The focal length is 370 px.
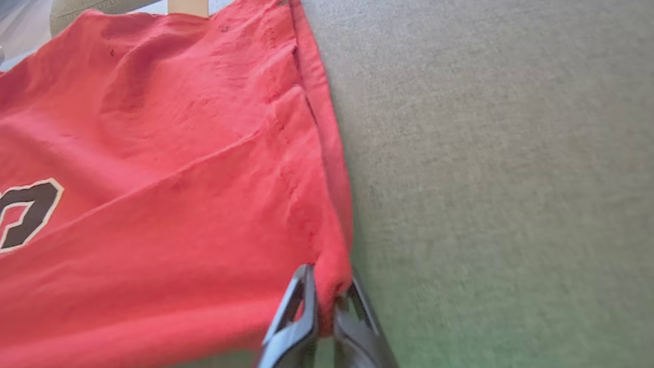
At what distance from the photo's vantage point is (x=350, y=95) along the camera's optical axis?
185 mm

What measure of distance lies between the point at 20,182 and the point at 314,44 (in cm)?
16.7

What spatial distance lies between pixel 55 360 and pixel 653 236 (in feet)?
0.67

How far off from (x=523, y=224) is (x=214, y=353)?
0.11 m

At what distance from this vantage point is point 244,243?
0.13 metres

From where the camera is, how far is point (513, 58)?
0.18 meters

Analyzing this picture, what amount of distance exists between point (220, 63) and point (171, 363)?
153 mm

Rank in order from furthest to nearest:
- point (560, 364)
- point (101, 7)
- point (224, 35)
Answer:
point (101, 7)
point (224, 35)
point (560, 364)

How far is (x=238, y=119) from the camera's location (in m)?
0.17

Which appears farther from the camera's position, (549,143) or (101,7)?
(101,7)

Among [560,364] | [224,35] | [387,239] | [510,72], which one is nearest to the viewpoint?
[560,364]

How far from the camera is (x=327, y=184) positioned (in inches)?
5.16

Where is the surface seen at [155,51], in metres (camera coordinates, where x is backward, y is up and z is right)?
(-0.228, 0.077, -0.100)

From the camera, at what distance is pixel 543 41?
0.18 meters

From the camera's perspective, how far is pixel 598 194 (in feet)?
0.42

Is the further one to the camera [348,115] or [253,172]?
[348,115]

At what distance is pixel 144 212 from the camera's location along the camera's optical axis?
5.83 inches

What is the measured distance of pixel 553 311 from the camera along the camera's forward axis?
11.1cm

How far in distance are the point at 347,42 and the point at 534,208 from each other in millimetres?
131

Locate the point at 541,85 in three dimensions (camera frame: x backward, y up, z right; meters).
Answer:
(-0.164, 0.041, 0.090)

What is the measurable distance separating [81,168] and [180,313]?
0.10m

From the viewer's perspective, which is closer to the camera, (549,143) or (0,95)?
(549,143)

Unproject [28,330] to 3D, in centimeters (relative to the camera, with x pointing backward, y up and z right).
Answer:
(-12.8, -5.4, -11.2)
